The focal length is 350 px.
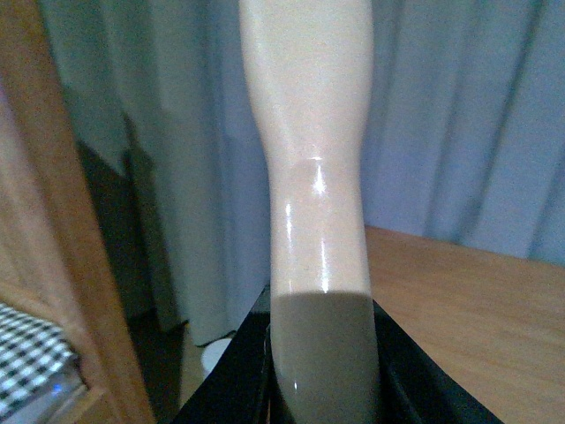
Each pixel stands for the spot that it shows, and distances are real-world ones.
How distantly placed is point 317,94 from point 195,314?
0.777 meters

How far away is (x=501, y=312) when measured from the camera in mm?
515

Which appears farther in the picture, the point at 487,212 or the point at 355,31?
the point at 487,212

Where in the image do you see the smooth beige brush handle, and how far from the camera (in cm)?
(309, 177), 8.0 cm

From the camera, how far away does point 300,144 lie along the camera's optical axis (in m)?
0.083

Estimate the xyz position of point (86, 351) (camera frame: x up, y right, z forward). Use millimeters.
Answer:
(-166, -241, 429)

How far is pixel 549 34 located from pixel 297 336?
2.103ft

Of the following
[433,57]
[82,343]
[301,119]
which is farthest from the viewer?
[433,57]

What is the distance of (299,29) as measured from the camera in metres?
0.089

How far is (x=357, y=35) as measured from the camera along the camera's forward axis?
0.299 ft

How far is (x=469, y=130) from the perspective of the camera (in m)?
0.604

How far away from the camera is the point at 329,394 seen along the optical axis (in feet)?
0.219

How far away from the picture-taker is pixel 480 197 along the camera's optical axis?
644 mm

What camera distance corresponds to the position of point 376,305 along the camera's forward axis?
0.085 m

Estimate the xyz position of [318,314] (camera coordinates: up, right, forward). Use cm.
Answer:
(-2.0, 0.7, 7.0)

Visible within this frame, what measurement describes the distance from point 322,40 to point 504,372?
1.601 feet

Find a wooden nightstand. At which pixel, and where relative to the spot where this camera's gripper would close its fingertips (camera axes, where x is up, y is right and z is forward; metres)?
(477, 309), offset (-0.117, 0.284, 0.422)

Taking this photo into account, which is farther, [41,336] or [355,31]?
[41,336]

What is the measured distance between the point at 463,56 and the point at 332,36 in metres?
0.587
